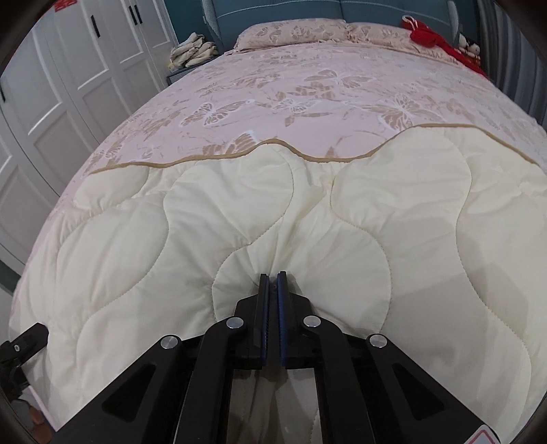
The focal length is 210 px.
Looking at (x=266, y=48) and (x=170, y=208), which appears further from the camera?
(x=266, y=48)

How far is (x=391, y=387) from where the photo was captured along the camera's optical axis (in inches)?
1.63

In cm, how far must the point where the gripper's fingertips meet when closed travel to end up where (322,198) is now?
6.5

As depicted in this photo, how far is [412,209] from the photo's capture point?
100mm

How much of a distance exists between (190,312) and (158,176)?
129mm

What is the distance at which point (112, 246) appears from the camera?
116 millimetres

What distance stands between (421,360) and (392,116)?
0.287 metres

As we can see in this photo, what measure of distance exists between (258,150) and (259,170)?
0.78 inches

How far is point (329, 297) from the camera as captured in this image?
0.098 meters

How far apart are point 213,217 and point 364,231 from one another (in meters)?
0.094

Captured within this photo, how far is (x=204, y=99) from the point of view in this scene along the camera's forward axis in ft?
1.293

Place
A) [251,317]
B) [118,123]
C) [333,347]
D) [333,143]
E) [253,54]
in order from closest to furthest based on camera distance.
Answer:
[333,347] < [251,317] < [333,143] < [253,54] < [118,123]

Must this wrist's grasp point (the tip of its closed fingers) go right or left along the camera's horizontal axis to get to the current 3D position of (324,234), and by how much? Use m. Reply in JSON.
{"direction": "right", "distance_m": 0.028}

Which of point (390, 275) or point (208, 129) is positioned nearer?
point (390, 275)

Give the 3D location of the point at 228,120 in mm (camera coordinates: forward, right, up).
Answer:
(291, -71, 167)

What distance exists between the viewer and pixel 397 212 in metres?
0.104

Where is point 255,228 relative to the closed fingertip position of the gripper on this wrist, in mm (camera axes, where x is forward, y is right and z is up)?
(4, -13, 37)

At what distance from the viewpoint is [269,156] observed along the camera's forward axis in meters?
0.151

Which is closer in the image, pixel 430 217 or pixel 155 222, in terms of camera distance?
pixel 430 217

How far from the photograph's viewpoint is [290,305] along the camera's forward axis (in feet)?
0.287

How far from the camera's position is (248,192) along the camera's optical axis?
0.144 m

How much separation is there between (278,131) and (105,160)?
1.248 feet

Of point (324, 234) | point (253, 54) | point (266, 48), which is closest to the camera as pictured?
point (324, 234)

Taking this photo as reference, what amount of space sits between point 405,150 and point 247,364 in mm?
148

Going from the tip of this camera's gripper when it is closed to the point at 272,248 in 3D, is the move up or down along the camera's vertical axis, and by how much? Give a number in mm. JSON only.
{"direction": "up", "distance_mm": 25}

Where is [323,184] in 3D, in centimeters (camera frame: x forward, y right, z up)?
(14.3, 3.4, 3.1)

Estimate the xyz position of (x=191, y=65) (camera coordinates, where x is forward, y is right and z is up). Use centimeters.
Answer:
(117.3, -63.7, 125.8)
